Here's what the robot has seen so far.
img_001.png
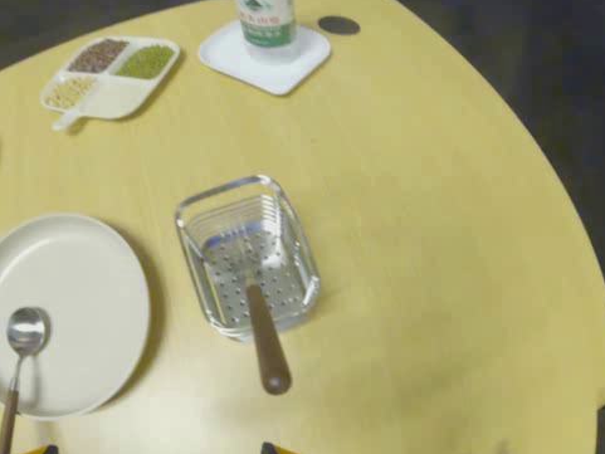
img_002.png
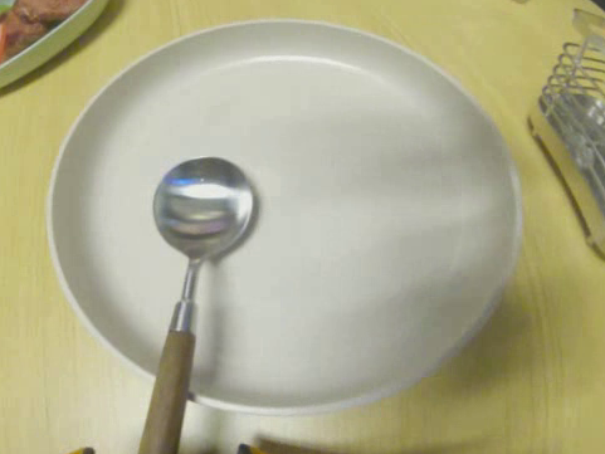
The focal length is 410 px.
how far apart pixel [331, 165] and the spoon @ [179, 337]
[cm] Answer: 11.4 cm
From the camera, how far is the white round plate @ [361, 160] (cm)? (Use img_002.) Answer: 19.5 cm
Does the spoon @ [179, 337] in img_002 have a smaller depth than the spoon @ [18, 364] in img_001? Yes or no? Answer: Yes
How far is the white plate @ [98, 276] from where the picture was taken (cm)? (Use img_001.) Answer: 34.3 cm
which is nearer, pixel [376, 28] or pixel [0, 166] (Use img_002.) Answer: Pixel [0, 166]
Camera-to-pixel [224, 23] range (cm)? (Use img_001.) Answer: 54.4 cm
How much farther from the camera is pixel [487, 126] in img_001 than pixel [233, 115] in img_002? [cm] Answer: 26.9 cm
